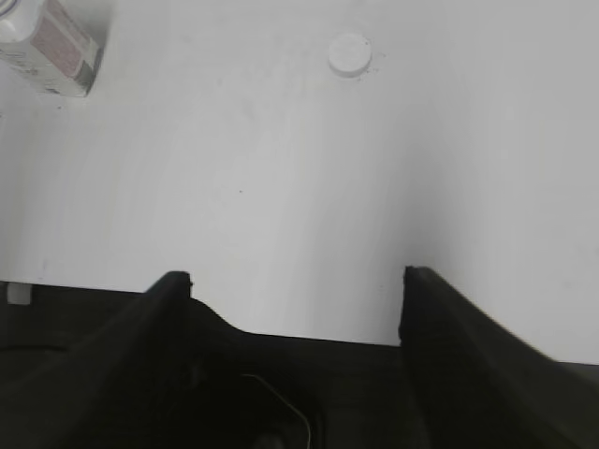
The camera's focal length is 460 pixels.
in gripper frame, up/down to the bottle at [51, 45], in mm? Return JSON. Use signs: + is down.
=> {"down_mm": -38}
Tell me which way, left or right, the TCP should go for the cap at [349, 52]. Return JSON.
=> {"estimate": "right"}
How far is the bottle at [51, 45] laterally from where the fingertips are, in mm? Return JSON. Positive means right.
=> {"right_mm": -192}
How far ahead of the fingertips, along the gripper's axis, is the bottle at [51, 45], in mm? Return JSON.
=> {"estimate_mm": 300}
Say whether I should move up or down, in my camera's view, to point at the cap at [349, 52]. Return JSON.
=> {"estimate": "up"}
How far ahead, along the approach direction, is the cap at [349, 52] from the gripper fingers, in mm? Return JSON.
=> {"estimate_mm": 341}
